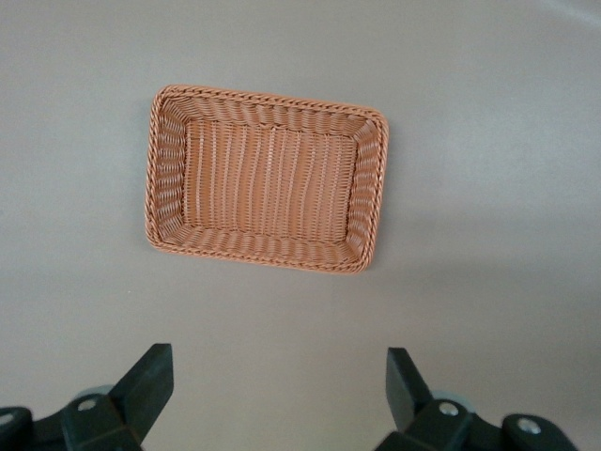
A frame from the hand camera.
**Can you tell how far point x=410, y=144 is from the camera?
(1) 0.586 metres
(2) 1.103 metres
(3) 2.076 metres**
(1)

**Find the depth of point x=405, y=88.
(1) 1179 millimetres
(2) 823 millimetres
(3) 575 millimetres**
(3)

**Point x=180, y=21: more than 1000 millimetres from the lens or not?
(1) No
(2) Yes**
(1)

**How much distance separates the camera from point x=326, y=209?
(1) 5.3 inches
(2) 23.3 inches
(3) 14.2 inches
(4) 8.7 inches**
(2)

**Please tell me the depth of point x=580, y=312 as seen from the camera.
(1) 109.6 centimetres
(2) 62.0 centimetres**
(2)

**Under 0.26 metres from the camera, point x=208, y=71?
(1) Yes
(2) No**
(2)

